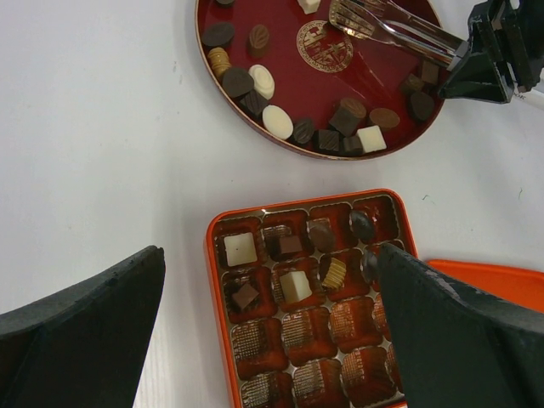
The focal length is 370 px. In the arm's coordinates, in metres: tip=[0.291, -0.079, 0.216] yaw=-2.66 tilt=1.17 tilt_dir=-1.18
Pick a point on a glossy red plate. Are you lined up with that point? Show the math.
Glossy red plate: at (327, 67)
Spot straight below the gripper: (228, 282)
Offset right in the picture ≈ 0.108 m
Offset up in the picture ≈ 0.246 m
Picture right, in the arm's axes = (cos(yaw), sin(yaw)) = (cos(-2.66), sin(-2.66)) = (-0.886, -0.463)
Picture up, in the arm's axes = (-sin(yaw), cos(yaw)) = (0.463, -0.886)
Move = offset right × picture right + offset up × picture up = 0.108 × (-0.886, -0.463) + 0.246 × (0.463, -0.886) = (0.018, -0.268) m
Target = tip + move = (0.291, -0.079) + (0.018, -0.268) = (0.309, -0.347) m
Distance to move = √(0.018² + (-0.268)²) = 0.269 m
Lined up (within 0.02 m)? 0.269 ≥ 0.02, so no
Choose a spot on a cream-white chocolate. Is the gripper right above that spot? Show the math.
Cream-white chocolate: at (264, 85)
Spot straight below the gripper: (228, 282)
Offset right in the picture ≈ 0.032 m
Offset up in the picture ≈ 0.204 m
Picture right, in the arm's axes = (cos(yaw), sin(yaw)) = (cos(-2.66), sin(-2.66)) = (-0.886, -0.463)
Picture up, in the arm's axes = (-sin(yaw), cos(yaw)) = (0.463, -0.886)
Move = offset right × picture right + offset up × picture up = 0.032 × (-0.886, -0.463) + 0.204 × (0.463, -0.886) = (0.066, -0.196) m
Target = tip + move = (0.291, -0.079) + (0.066, -0.196) = (0.357, -0.275) m
Distance to move = √(0.066² + (-0.196)²) = 0.207 m
Lined up (within 0.02 m)? 0.207 ≥ 0.02, so no
